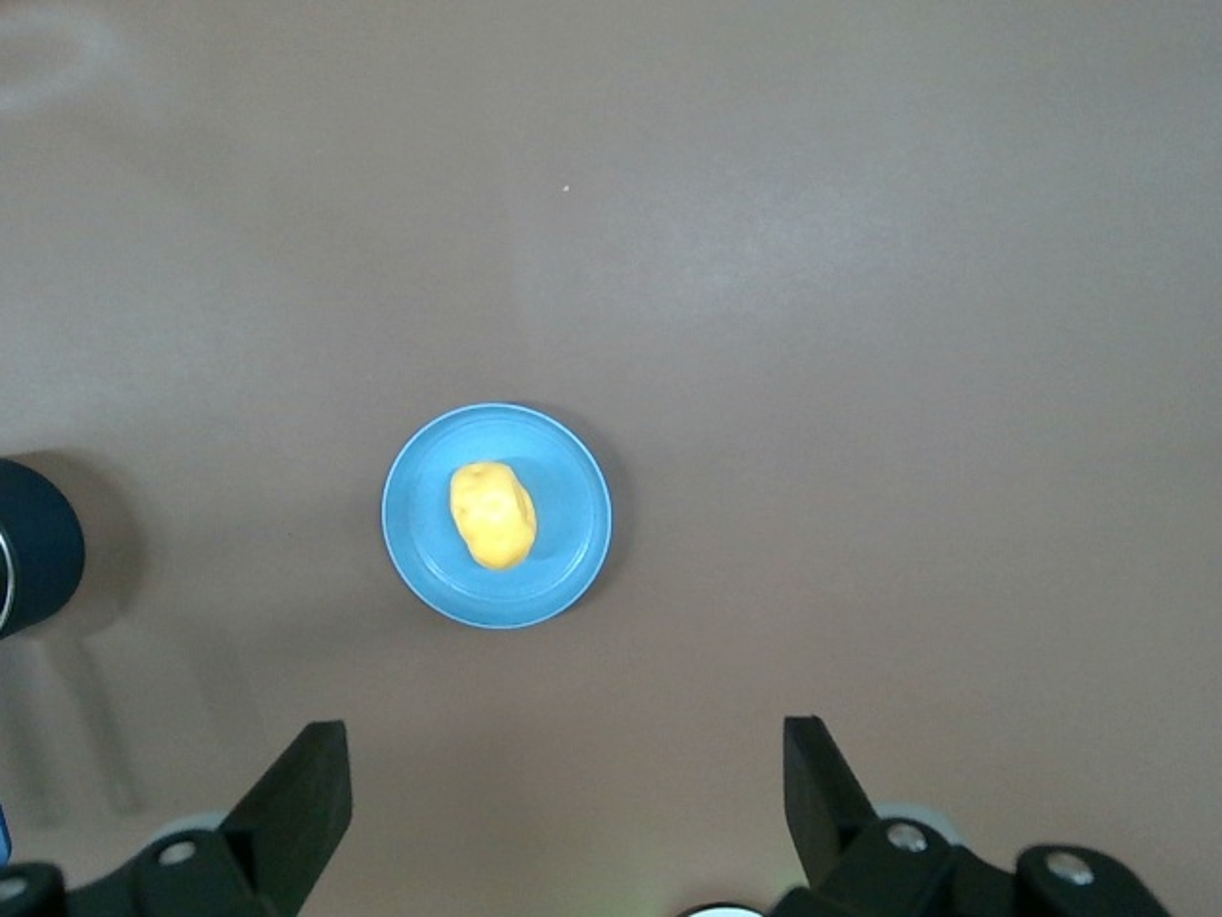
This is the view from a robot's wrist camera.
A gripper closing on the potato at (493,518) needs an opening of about 6.3 cm.
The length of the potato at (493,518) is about 8.9 cm.
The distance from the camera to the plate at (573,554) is 64.2 cm.
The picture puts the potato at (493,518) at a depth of 58.9 cm.
